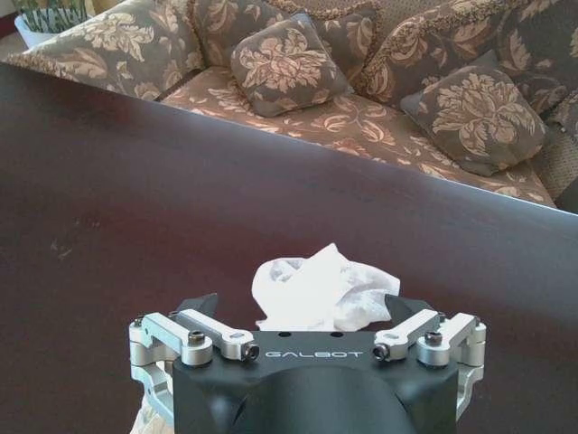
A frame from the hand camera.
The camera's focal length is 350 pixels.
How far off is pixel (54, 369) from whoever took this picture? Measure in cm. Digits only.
23.3
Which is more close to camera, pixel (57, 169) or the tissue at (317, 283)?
tissue at (317, 283)
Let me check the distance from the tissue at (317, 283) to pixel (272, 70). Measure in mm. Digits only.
1029
